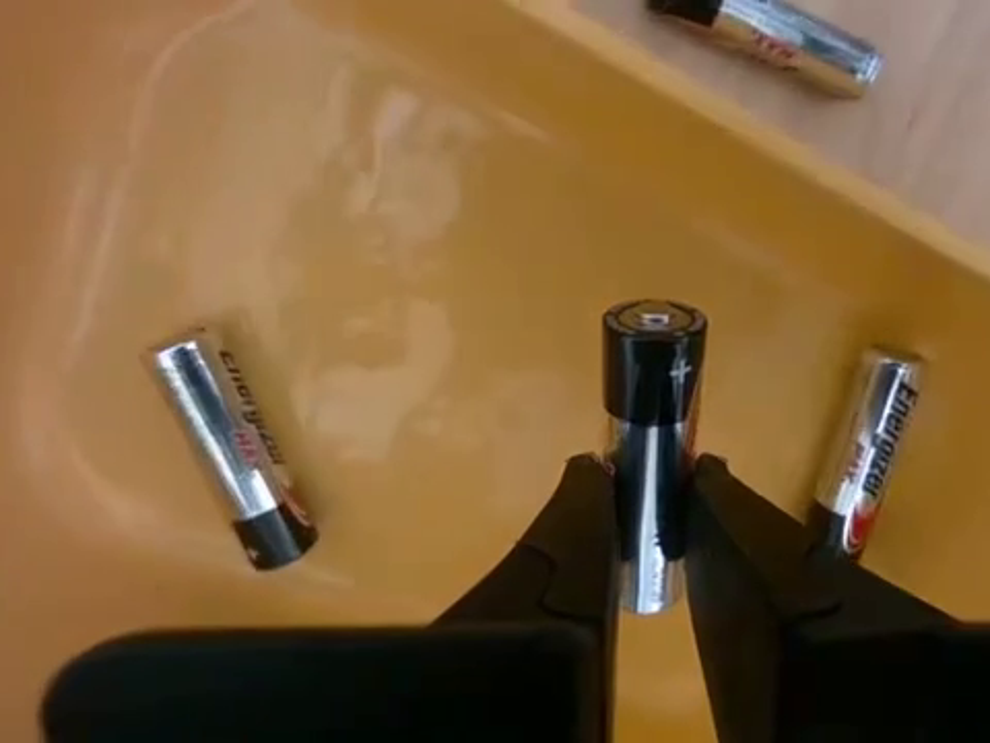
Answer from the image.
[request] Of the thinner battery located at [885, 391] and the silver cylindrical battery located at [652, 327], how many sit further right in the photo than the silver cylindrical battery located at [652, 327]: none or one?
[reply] One.
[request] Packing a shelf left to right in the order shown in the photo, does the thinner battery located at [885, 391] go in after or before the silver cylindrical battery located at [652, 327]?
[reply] After.
